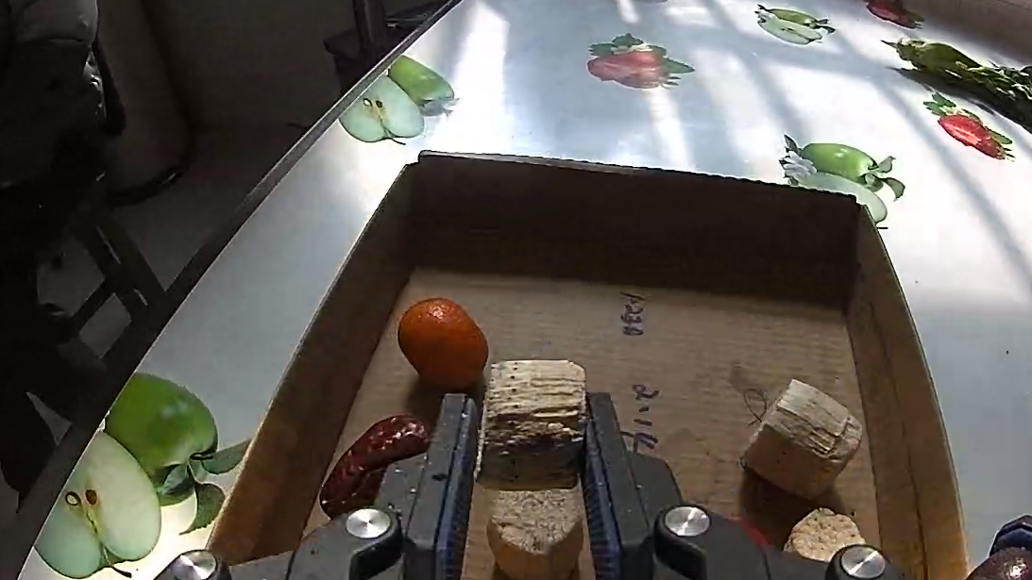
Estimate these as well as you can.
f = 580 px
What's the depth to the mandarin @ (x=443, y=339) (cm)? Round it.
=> 19 centimetres.
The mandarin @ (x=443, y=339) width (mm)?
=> I'd put it at 26 millimetres.
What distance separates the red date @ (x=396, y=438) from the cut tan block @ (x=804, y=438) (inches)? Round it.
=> Roughly 5 inches in a straight line.
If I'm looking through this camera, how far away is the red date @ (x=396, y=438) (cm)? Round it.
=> I'd estimate 16 centimetres.
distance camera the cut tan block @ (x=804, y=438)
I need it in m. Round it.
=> 0.15 metres.
